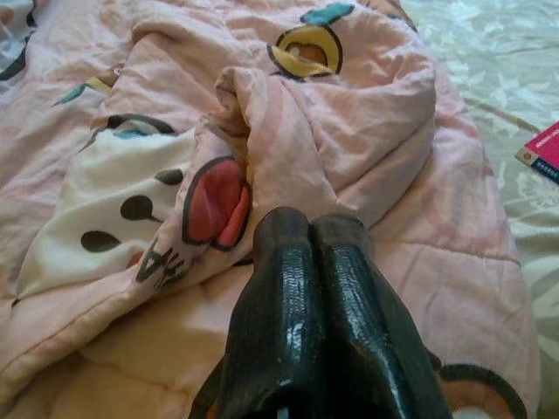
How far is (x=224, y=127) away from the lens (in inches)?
9.47

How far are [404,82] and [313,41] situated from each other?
0.11 m

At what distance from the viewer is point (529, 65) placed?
0.43 m

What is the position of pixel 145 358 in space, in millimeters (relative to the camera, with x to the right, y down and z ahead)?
(-74, 82, 196)

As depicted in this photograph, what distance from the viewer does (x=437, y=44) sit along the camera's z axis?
1.508 feet

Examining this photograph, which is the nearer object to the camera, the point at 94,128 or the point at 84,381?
the point at 84,381

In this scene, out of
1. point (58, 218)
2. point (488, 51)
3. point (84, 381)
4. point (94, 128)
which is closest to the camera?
point (84, 381)

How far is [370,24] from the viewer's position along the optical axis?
31.8cm

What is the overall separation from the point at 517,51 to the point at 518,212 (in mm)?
292

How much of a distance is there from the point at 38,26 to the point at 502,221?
0.54 metres

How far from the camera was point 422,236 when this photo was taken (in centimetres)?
24.7

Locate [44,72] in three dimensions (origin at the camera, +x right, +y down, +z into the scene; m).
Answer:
(-0.242, -0.146, 0.366)

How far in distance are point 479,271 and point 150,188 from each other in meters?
0.23

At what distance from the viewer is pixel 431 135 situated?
10.73 inches

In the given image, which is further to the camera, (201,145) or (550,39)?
(550,39)

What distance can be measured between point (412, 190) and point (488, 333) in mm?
107

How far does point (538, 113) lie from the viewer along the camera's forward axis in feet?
1.24

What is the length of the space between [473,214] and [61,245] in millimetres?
282

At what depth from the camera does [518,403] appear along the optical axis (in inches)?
8.46

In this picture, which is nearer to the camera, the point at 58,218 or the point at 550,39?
the point at 58,218

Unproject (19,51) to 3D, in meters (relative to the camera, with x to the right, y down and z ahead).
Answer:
(-0.293, -0.182, 0.400)

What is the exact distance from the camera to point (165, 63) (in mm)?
313

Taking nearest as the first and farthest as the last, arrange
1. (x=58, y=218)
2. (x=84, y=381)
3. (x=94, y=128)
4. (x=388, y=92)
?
(x=84, y=381) → (x=58, y=218) → (x=388, y=92) → (x=94, y=128)
